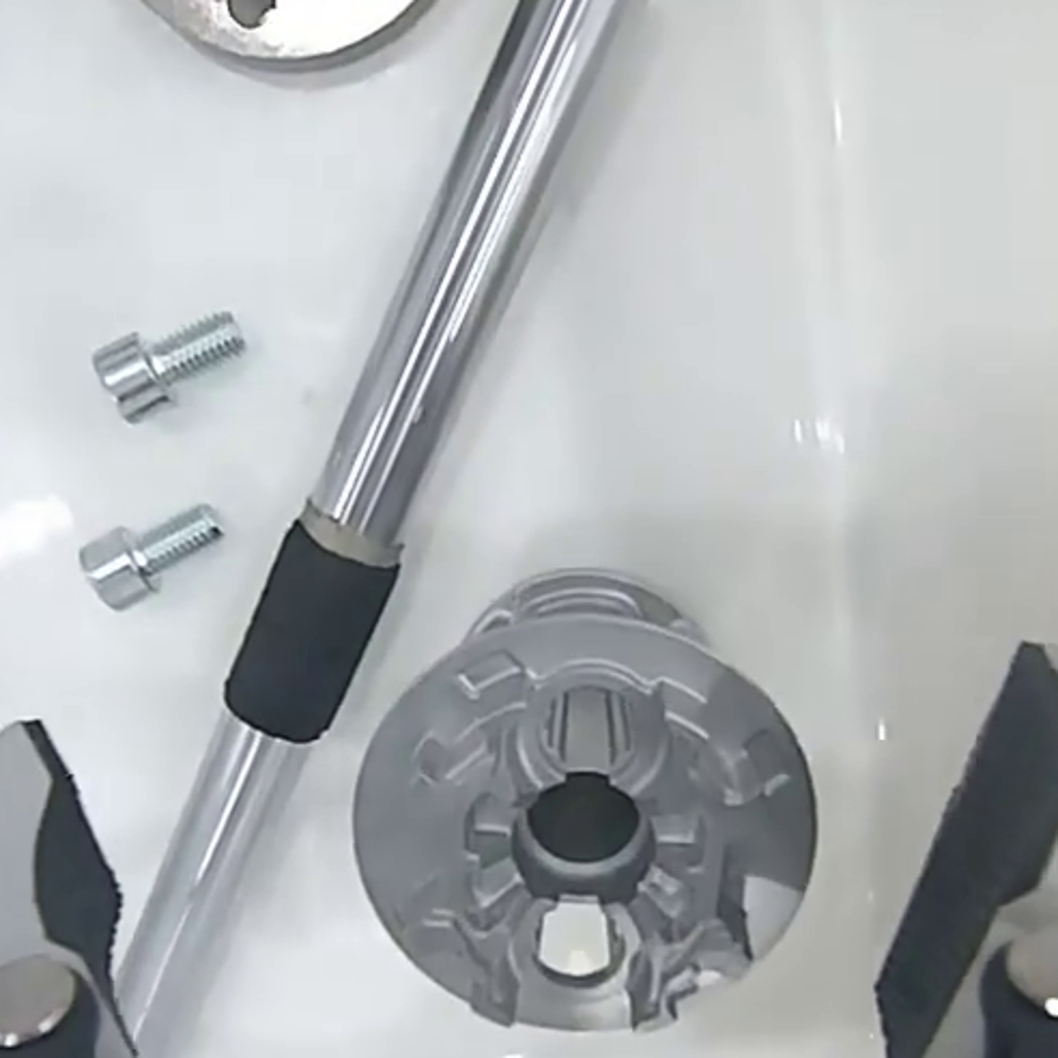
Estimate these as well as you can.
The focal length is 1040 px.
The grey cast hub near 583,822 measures 49 mm across.
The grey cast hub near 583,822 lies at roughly 115 mm from the camera.
